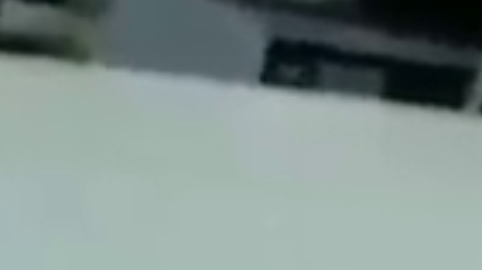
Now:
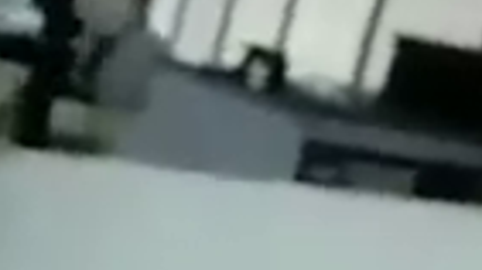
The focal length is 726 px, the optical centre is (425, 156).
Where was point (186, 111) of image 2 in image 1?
[150, 7]
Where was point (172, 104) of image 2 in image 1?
[135, 0]
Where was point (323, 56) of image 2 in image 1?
out of view
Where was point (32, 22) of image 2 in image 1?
out of view
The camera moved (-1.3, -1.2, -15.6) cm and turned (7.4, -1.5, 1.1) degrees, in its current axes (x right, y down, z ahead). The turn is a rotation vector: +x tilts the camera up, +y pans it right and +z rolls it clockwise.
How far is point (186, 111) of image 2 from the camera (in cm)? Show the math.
Match in image 1: (150, 7)
Lens distortion: too large to triangulate
Depth ≈ 247.2 cm
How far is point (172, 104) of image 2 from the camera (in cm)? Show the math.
Match in image 1: (135, 0)
Lens distortion: too large to triangulate
Depth ≈ 251.3 cm
